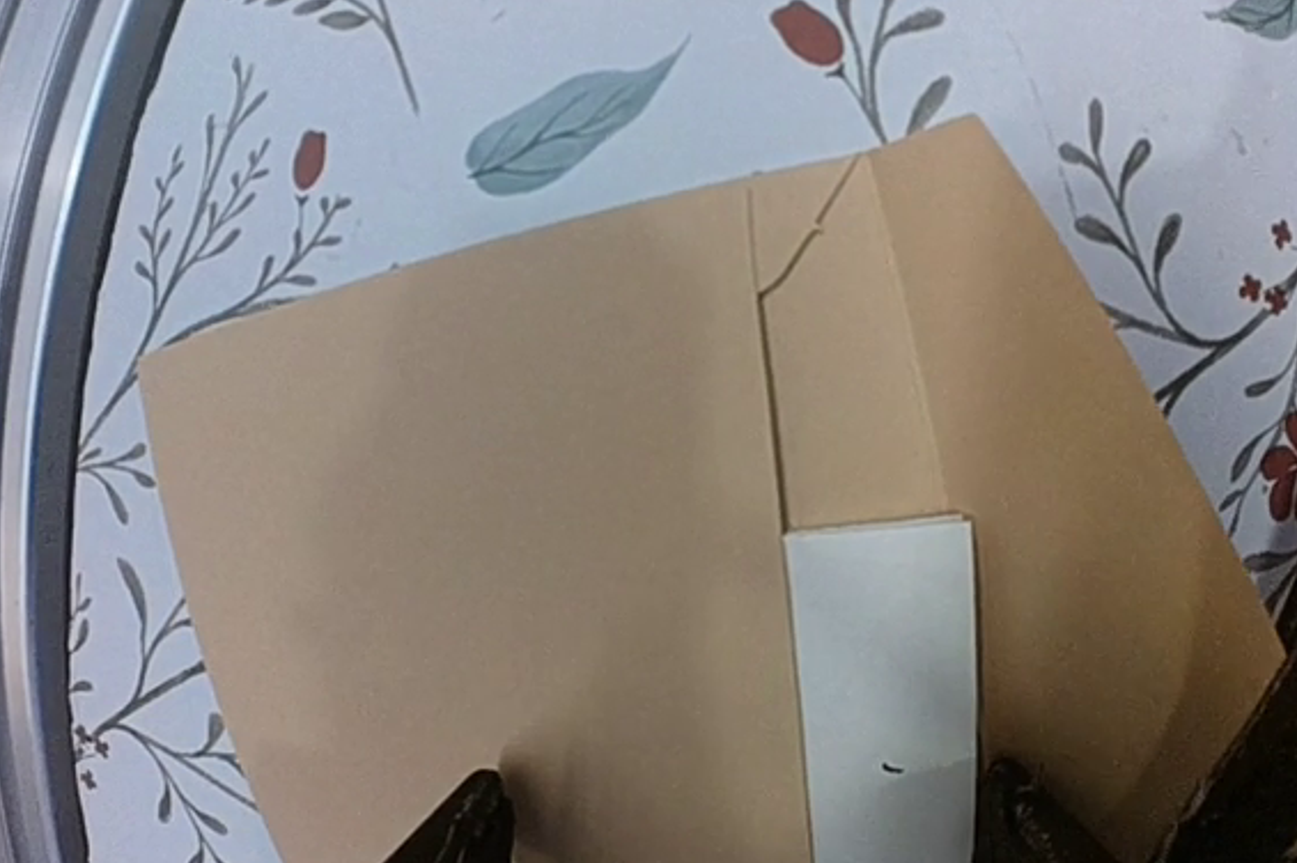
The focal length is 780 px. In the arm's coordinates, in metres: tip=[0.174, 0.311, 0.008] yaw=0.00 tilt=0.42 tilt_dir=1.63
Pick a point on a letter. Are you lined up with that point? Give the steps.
Letter: pixel (878, 733)
Where the gripper would land: (741, 806)
Error right in the picture ~ 0.017 m
Error up in the picture ~ 0.012 m
Picture right, in the arm's axes = (cos(yaw), sin(yaw)) = (cos(0.00), sin(0.00)) = (1.000, 0.000)
Picture up, in the arm's axes = (-sin(yaw), cos(yaw)) = (0.000, 1.000)
Move = error right * picture right + error up * picture up = 0.017 * (1.000, 0.000) + 0.012 * (0.000, 1.000) = (0.017, 0.012) m
New position = tip + move = (0.174, 0.311) + (0.017, 0.012) = (0.191, 0.323) m
Distance to move = sqrt(0.017**2 + 0.012**2) = 0.021 m
Lined up (within 0.02 m)? 0.021 >= 0.02, so no
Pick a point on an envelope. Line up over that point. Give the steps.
Envelope: pixel (499, 549)
Where the gripper would land: (741, 806)
Error right in the picture ~ -0.029 m
Error up in the picture ~ 0.034 m
Picture right, in the arm's axes = (cos(yaw), sin(yaw)) = (cos(0.00), sin(0.00)) = (1.000, 0.000)
Picture up, in the arm's axes = (-sin(yaw), cos(yaw)) = (0.000, 1.000)
Move = error right * picture right + error up * picture up = -0.029 * (1.000, 0.000) + 0.034 * (0.000, 1.000) = (-0.029, 0.034) m
New position = tip + move = (0.174, 0.311) + (-0.029, 0.034) = (0.145, 0.345) m
Distance to move = sqrt((-0.029)**2 + 0.034**2) = 0.045 m
Lined up already (within 0.02 m)? 0.045 >= 0.02, so no
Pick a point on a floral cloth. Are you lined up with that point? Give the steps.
Floral cloth: pixel (568, 19)
Where the gripper would land: (741, 806)
Error right in the picture ~ -0.020 m
Error up in the picture ~ 0.103 m
Picture right, in the arm's axes = (cos(yaw), sin(yaw)) = (cos(0.00), sin(0.00)) = (1.000, 0.000)
Picture up, in the arm's axes = (-sin(yaw), cos(yaw)) = (0.000, 1.000)
Move = error right * picture right + error up * picture up = -0.020 * (1.000, 0.000) + 0.103 * (0.000, 1.000) = (-0.020, 0.103) m
New position = tip + move = (0.174, 0.311) + (-0.020, 0.103) = (0.154, 0.414) m
Distance to move = sqrt((-0.020)**2 + 0.103**2) = 0.105 m
Lined up (within 0.02 m)? 0.105 >= 0.02, so no
